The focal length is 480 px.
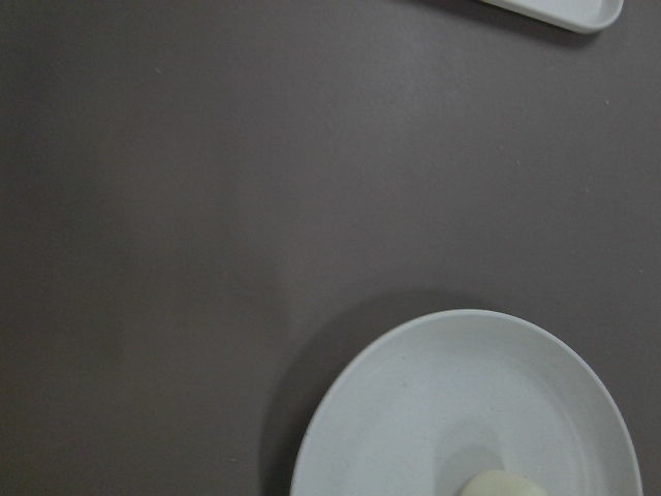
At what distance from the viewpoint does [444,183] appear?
0.968 ft

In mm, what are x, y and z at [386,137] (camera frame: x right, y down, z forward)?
(34, -68, 291)

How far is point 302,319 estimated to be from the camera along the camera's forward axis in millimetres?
263

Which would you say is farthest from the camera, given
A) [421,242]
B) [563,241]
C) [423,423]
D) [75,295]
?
[563,241]

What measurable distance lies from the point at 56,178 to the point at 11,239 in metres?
0.04

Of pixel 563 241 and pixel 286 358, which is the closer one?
pixel 286 358

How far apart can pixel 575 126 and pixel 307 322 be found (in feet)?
0.74

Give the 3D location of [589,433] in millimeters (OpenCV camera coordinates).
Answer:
(150, 106, 279)

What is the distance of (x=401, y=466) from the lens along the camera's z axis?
0.845 ft

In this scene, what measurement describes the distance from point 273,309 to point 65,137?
141mm

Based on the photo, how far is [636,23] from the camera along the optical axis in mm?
351

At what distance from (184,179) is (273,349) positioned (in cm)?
10.4

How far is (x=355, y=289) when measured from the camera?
27.2cm

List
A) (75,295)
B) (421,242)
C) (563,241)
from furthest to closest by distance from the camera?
(563,241), (421,242), (75,295)

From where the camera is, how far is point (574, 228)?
0.31 metres

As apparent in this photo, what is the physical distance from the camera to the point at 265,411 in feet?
0.82

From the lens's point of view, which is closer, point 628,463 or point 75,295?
point 75,295

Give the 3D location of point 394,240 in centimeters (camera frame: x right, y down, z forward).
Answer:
(3.7, -0.6, 28.2)

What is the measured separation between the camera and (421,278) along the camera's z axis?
11.11 inches

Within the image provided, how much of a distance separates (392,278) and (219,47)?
16.6cm

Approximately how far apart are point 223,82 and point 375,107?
0.09 m

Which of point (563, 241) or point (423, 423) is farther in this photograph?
point (563, 241)

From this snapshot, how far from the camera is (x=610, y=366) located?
11.87 inches
